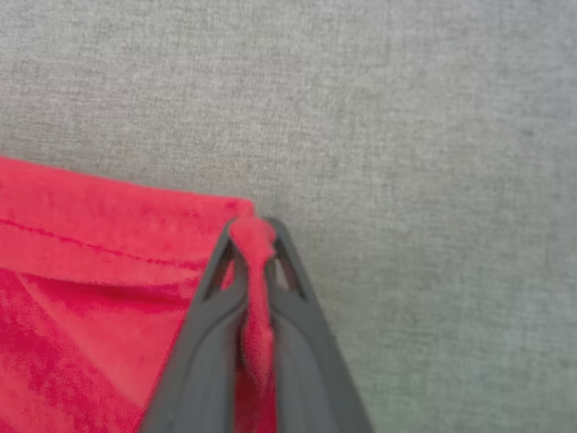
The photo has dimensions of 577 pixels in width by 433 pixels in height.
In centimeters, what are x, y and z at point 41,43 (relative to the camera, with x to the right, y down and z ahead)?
(-9.7, -6.8, 16.6)

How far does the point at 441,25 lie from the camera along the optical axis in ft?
0.52

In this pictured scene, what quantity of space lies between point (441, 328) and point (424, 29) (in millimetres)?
100

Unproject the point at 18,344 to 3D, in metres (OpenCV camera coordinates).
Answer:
(-0.091, 0.044, 0.146)

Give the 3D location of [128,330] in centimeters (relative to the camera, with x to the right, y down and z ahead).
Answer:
(-5.2, 3.7, 14.3)

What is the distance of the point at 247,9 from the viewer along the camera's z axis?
16.3 cm

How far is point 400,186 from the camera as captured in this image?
147mm

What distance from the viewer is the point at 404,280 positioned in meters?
0.14

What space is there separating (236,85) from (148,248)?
0.06m

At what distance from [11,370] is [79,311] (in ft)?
0.10

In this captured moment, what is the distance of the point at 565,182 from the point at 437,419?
0.08 metres

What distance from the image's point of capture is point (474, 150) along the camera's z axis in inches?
5.85

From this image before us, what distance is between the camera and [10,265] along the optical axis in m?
0.15

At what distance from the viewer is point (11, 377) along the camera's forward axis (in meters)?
0.14

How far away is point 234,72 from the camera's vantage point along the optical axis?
15.8 centimetres

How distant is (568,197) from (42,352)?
0.18 meters

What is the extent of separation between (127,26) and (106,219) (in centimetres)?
7.5

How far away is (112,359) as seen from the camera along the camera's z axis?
5.54 inches
